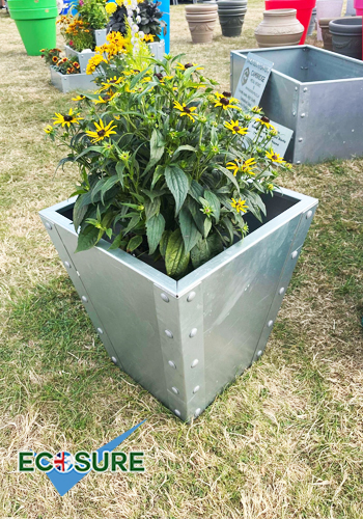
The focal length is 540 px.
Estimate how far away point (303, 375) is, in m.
1.805
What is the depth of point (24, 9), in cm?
532.5
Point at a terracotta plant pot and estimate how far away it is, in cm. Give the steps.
Pixel: (279, 28)
Edge pixels: (255, 35), (302, 24)
Apparent size = √((302 − 255)² + (35 − 24)²) = 48 px
Real size ≈ 38.0 cm
Depth = focal length × real size / apparent size = 540 × 38.0 / 48 = 427.5 cm
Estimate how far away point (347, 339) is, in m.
1.920
